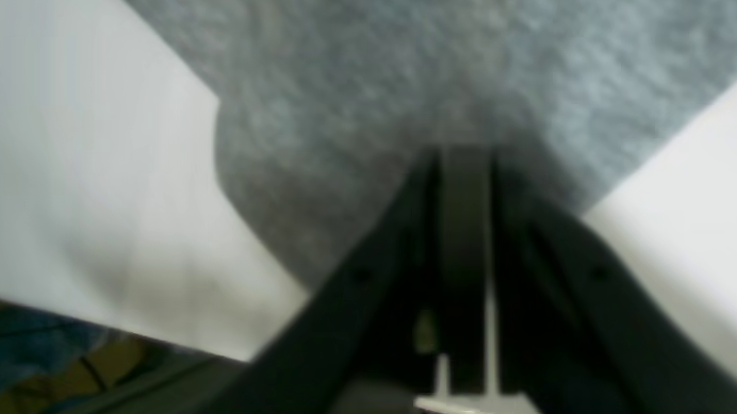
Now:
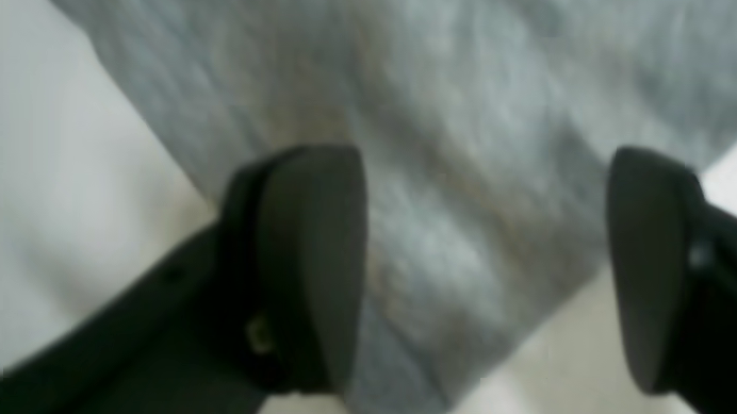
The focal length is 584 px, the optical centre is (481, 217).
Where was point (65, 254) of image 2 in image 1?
[94, 187]
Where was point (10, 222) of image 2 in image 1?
[36, 158]
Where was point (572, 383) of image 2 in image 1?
hidden
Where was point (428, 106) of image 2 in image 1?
out of view
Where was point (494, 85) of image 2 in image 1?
out of view
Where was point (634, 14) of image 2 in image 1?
out of view
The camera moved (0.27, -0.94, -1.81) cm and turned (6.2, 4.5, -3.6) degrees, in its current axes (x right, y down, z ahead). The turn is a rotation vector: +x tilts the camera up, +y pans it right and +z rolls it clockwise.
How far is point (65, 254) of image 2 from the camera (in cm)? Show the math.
Same point in image 1: (94, 187)
Lens distortion: small
With the camera's turn undone = (94, 187) rotated by (-6.2, -4.5, 3.6) degrees = (26, 223)
Parallax in x = 26 − 65 = -39 px
Pixels from centre = 26 − 481 = -455 px
Depth = (focal length × move right − pixels from centre × move ahead) ÷ parallax = (584 × 0.27 − (-455) × (-1.81)) ÷ (-39) = (157.68 − 823.55) ÷ (-39) = -665.87 ÷ (-39) = 17.1 cm
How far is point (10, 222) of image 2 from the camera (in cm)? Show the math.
Same point in image 1: (36, 158)
Lens distortion: small
With the camera's turn undone = (36, 158) rotated by (-6.2, -4.5, 3.6) degrees = (-34, 189)
Parallax in x = -34 − 10 = -44 px
Pixels from centre = -34 − 481 = -515 px
Depth = (focal length × move right − pixels from centre × move ahead) ÷ parallax = (584 × 0.27 − (-515) × (-1.81)) ÷ (-44) = (157.68 − 932.15) ÷ (-44) = -774.47 ÷ (-44) = 17.6 cm
